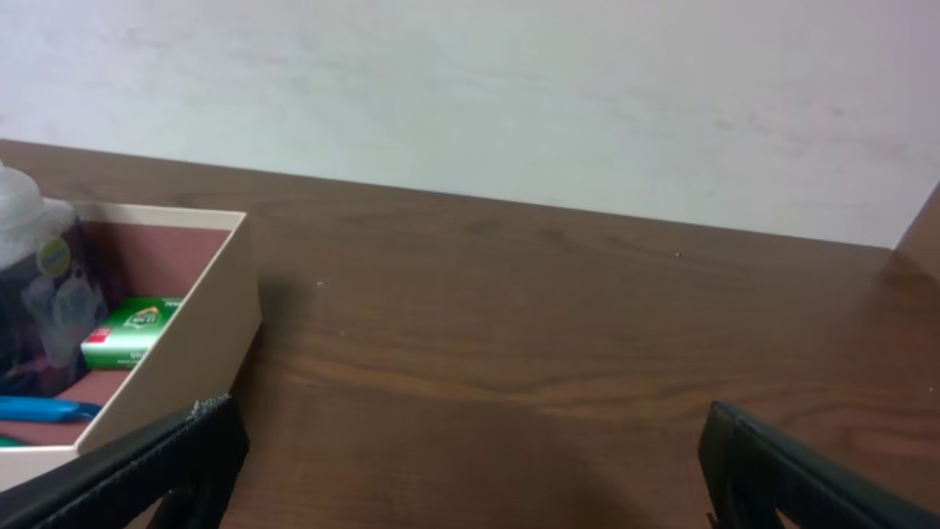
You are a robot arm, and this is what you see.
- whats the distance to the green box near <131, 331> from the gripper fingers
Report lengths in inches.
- 11.8 inches
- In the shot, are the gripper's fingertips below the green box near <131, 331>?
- yes
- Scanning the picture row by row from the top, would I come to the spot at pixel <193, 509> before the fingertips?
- no
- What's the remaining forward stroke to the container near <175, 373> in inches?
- 4.5 inches
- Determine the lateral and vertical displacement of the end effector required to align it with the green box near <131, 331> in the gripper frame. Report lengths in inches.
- left by 8.5 inches, then down by 3.7 inches
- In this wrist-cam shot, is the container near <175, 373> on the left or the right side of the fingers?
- left
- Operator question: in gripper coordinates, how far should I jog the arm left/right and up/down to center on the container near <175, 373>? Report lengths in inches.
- left by 5.6 inches, then down by 2.9 inches
